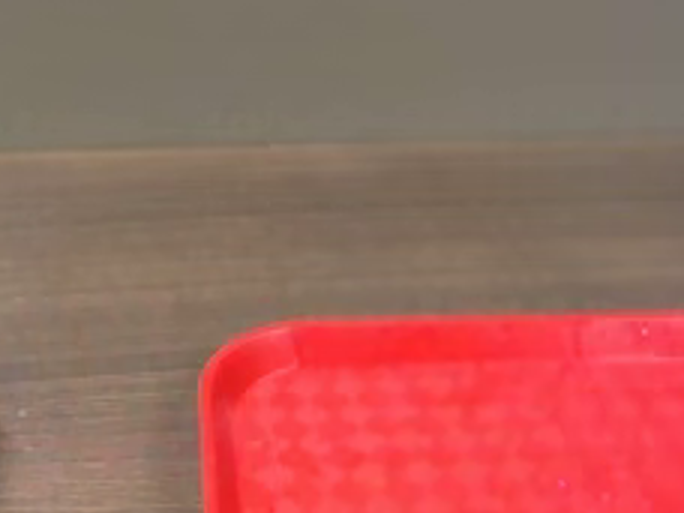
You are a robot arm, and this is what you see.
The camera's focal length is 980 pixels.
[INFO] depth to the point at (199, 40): 0.582 metres
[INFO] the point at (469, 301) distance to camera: 0.472 metres
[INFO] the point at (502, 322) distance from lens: 0.430 metres
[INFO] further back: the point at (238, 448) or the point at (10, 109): the point at (10, 109)
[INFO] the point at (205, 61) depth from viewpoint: 0.589 metres
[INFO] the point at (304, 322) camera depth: 0.416 metres
